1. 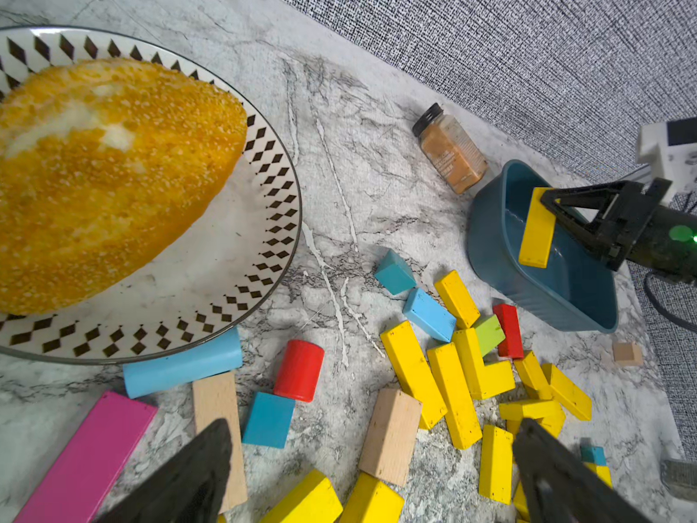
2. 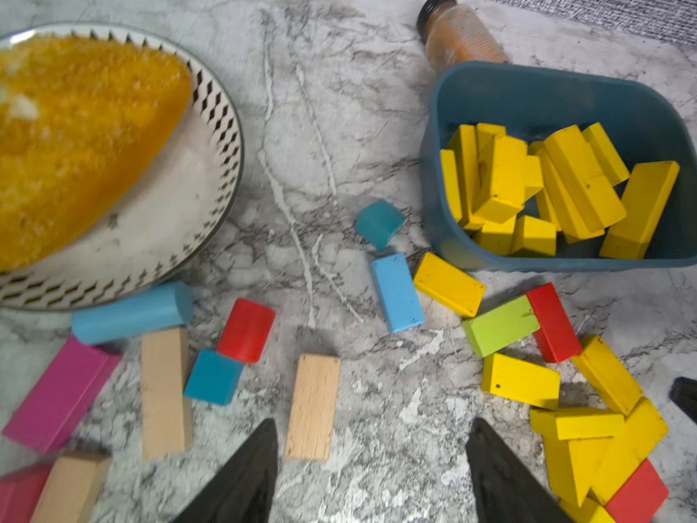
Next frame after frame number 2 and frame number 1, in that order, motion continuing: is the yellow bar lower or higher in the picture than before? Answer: lower
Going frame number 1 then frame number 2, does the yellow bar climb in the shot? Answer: yes
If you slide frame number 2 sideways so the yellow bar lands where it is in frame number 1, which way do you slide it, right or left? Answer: left
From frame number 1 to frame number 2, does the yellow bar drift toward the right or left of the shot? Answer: right
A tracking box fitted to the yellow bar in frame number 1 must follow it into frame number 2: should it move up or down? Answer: up
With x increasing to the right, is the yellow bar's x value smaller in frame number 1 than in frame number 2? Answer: yes
